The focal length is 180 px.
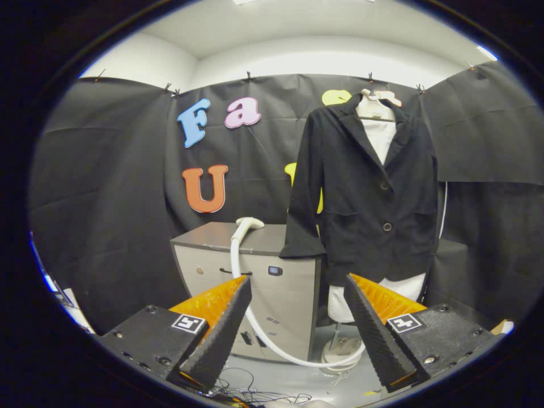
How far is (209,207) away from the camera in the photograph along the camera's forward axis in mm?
978

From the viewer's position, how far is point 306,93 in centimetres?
85.2

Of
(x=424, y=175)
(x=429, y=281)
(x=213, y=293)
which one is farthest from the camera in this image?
(x=429, y=281)

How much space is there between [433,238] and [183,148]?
130.7 centimetres

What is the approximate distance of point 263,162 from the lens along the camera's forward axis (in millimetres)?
913

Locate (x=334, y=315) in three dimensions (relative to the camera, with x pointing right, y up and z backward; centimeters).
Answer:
(18.2, -41.2, -45.0)

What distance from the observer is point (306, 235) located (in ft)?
1.668

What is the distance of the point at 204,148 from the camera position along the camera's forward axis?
0.960m

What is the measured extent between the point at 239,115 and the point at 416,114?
43.72 inches

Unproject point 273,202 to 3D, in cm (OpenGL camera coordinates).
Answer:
(0.9, 0.8, -92.8)

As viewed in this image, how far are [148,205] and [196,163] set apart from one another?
0.403 m

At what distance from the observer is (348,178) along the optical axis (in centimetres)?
44.6

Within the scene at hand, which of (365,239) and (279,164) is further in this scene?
(279,164)

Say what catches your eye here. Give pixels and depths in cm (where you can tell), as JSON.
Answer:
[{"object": "floor", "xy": [295, 379]}, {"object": "dark cloth wall", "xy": [114, 187]}, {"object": "white dress form", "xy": [380, 136], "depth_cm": 43.6}]

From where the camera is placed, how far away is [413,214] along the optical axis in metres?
0.403

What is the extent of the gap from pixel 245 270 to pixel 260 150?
0.671 metres

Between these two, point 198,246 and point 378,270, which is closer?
point 378,270

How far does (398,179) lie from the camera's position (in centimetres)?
41.5
